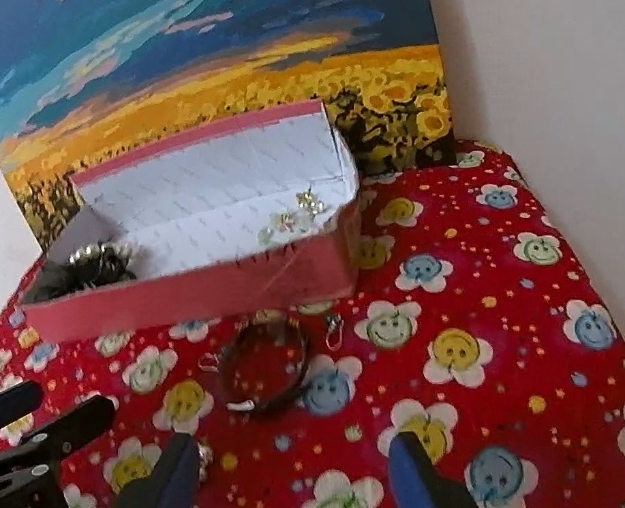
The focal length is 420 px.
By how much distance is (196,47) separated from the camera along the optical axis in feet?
1.104

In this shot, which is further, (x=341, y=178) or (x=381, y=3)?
(x=341, y=178)

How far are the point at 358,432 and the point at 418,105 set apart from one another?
0.288 metres

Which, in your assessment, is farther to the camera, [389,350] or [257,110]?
[257,110]

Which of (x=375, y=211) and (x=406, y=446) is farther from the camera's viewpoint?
(x=375, y=211)

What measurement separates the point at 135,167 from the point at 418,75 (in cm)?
27.8

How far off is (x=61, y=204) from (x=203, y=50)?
0.240 metres

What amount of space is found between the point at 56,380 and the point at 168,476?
255 millimetres

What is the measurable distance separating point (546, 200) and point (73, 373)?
1.712ft

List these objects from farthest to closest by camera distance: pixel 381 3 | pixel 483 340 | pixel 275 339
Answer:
1. pixel 381 3
2. pixel 275 339
3. pixel 483 340

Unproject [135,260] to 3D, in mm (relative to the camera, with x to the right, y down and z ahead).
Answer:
(-168, 1, 374)

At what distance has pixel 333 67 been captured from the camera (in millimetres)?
344

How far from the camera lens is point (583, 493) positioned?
132mm

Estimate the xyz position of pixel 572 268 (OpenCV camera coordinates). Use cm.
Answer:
(17.2, 0.2, 24.0)

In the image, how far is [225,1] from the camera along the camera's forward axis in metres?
0.315

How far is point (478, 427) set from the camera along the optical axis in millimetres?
175

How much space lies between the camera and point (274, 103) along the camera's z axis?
36.4 cm

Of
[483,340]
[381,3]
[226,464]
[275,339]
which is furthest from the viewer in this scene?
[381,3]

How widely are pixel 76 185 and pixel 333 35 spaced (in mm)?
293

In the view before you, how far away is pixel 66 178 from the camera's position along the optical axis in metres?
0.404

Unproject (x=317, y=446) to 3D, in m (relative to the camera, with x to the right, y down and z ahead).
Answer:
(0.003, 0.094, 0.189)

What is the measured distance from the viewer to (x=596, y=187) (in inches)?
16.90

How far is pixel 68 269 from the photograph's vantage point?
1.051 ft
